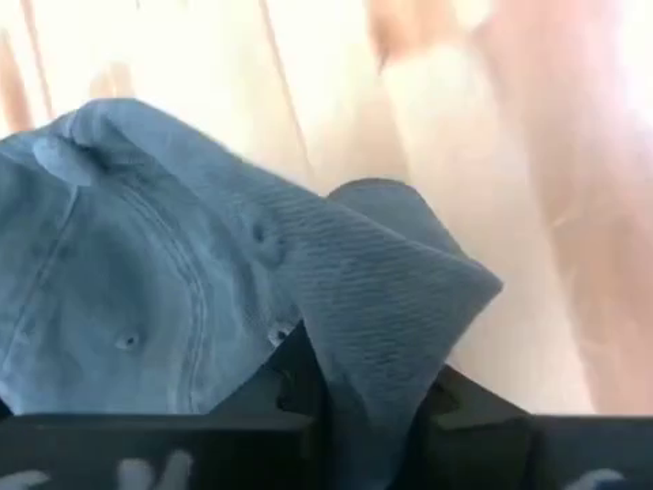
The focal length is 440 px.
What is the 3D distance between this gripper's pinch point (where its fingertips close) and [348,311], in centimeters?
3.1

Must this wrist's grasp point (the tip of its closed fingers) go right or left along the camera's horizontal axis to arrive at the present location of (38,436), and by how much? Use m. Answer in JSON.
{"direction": "left", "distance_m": 0.027}

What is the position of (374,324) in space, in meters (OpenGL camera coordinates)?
(0.008, -0.014, -0.078)

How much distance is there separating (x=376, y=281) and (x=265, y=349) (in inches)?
2.49

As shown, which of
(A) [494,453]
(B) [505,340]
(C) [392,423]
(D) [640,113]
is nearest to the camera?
(A) [494,453]

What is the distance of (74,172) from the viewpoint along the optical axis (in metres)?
0.13

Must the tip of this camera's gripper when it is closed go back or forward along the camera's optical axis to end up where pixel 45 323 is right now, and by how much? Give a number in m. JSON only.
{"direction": "forward", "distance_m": 0.035}

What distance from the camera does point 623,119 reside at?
0.17m

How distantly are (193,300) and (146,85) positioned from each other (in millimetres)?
170

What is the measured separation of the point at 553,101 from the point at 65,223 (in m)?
0.18

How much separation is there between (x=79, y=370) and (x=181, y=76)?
166mm

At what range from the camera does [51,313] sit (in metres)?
0.14

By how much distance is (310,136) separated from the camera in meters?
0.21

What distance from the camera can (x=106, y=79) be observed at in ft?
0.87

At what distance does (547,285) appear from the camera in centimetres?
18.0

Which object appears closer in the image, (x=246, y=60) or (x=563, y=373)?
(x=563, y=373)

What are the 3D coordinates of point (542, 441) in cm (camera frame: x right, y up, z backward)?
(1.8, -1.6, -3.8)

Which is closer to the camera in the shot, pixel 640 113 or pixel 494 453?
pixel 494 453

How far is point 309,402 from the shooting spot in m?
0.06

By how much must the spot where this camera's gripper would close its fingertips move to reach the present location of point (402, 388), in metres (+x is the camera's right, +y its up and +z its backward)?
(0.008, -0.003, 0.039)

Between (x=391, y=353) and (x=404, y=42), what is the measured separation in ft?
0.51

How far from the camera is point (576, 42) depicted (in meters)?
0.17

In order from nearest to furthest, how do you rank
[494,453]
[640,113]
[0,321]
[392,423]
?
[494,453]
[392,423]
[0,321]
[640,113]

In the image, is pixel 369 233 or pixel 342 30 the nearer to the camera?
pixel 369 233

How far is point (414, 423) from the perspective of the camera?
0.07 metres

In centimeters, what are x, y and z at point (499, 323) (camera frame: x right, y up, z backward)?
(7.2, -3.3, -18.8)
